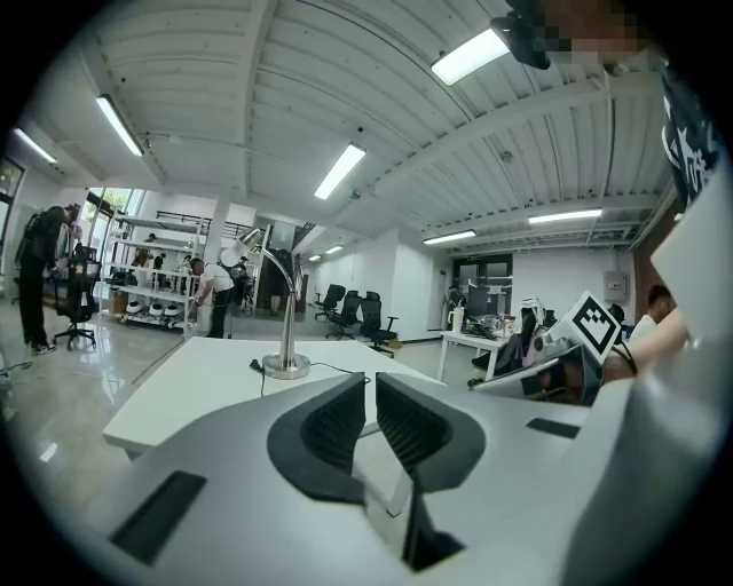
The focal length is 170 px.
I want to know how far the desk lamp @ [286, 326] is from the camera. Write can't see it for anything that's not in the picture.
Approximately 0.5 m.
